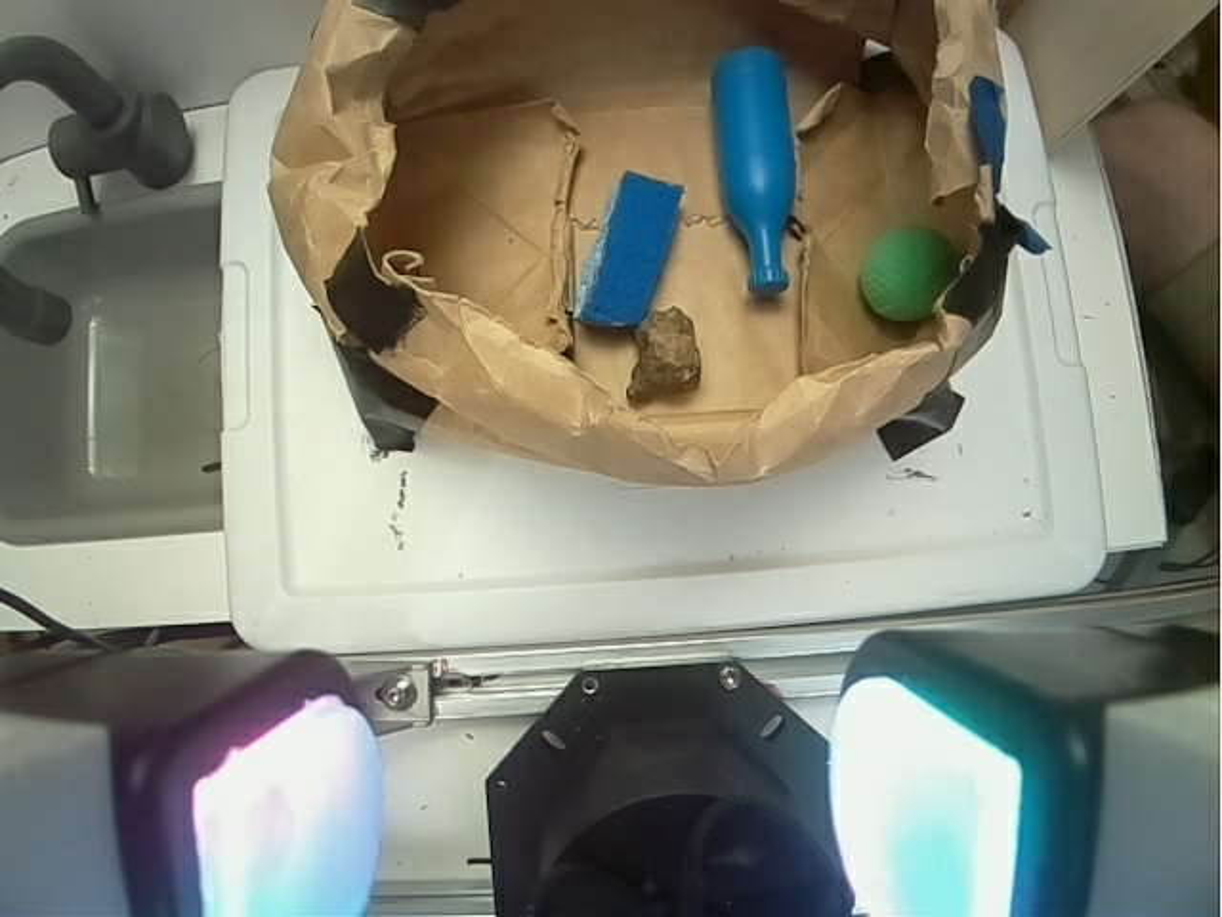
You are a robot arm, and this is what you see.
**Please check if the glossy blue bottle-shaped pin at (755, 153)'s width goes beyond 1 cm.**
yes

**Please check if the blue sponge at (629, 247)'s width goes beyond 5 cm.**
no

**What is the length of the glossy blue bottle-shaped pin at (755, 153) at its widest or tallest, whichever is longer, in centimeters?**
11.3 cm

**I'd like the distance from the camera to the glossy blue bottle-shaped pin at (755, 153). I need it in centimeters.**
26.5 cm

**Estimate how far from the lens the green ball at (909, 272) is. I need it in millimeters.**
262 mm

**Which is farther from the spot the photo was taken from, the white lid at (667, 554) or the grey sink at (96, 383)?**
the grey sink

